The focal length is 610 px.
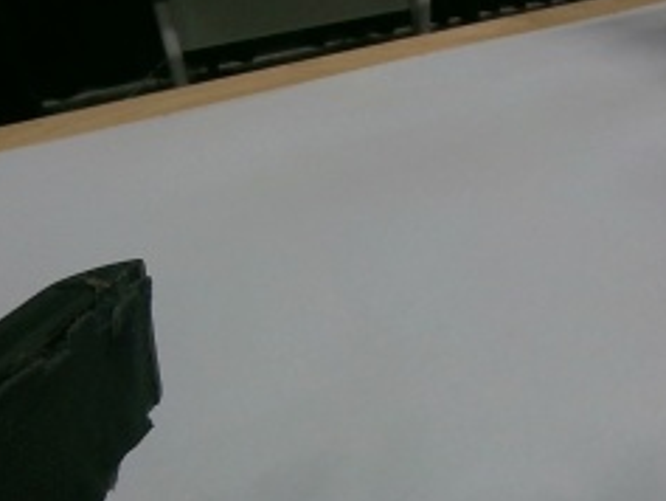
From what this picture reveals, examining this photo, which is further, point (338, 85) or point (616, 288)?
point (338, 85)

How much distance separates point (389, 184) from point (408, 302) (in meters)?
0.096

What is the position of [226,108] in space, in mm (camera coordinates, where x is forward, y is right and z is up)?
(426, -71, 96)

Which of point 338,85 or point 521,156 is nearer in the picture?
point 521,156

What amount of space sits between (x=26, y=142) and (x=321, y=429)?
34.8 cm

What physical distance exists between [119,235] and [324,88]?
19.3cm

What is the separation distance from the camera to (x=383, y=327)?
0.788ft

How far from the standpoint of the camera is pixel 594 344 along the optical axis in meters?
0.220

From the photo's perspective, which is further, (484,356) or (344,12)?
(344,12)

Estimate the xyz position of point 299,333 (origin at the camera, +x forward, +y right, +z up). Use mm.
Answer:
(242, -13, -33)

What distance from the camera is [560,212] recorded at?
0.956 feet

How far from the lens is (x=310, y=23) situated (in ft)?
5.941

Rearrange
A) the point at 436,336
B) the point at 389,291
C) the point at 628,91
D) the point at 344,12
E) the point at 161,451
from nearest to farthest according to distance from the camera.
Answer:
the point at 161,451, the point at 436,336, the point at 389,291, the point at 628,91, the point at 344,12

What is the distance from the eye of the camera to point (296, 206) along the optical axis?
0.317 m

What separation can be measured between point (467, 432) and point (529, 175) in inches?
6.75

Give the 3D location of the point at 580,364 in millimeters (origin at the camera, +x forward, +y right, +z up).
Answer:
(214, 91, -42)

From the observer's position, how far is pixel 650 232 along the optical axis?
27.1 centimetres

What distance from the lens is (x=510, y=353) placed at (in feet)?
0.728

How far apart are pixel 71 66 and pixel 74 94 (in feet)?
0.340

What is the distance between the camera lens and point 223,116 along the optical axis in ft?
1.361

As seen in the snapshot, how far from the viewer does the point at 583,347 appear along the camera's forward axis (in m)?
0.219

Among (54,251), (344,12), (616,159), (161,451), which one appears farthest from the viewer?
(344,12)

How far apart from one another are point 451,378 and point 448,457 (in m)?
0.033
